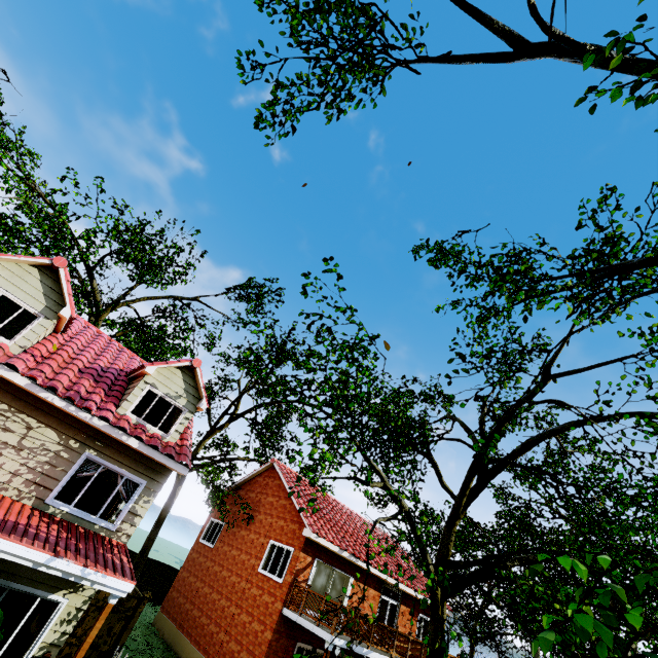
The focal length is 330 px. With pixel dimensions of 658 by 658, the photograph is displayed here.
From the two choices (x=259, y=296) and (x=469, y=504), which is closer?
(x=469, y=504)

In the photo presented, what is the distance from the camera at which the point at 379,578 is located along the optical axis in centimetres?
1834

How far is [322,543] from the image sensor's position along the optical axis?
15547 millimetres

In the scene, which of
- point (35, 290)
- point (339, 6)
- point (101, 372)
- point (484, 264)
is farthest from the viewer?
point (101, 372)

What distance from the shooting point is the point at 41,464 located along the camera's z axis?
8711mm

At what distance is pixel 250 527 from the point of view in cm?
1873

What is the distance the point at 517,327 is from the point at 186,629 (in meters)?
21.7

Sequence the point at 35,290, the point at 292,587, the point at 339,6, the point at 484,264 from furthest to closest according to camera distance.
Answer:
the point at 292,587 → the point at 35,290 → the point at 484,264 → the point at 339,6

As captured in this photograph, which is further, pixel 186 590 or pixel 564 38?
pixel 186 590

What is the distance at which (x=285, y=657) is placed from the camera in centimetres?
1375

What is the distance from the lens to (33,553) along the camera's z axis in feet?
22.5

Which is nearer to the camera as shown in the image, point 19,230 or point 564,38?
point 564,38

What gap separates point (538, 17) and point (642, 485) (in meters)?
8.67

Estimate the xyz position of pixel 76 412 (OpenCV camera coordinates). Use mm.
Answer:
(-6965, 2312, 9078)

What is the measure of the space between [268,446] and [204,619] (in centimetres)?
963

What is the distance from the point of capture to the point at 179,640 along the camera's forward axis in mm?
16703

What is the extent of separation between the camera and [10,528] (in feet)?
23.1

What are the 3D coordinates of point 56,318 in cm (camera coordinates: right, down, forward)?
(-798, -32, 962)

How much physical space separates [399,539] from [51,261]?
38.4 feet

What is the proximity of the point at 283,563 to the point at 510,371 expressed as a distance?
70.4 ft

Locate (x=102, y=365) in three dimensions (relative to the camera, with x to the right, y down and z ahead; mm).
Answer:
(-7924, 1276, 11500)

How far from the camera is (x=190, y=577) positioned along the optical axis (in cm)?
1933

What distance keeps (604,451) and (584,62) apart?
13752mm
